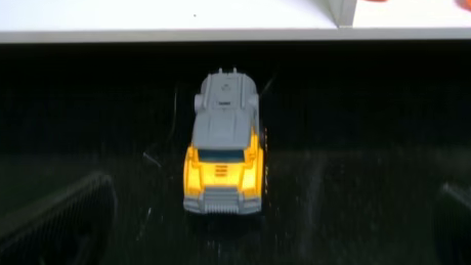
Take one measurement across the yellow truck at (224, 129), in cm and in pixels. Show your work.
Physical size: about 10.9 cm
Edges: (224, 73), (224, 213)
Size in pixels = 213 - 73 = 140 px
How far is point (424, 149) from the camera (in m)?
0.304
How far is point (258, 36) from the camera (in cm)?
30.2
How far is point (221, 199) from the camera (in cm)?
22.9
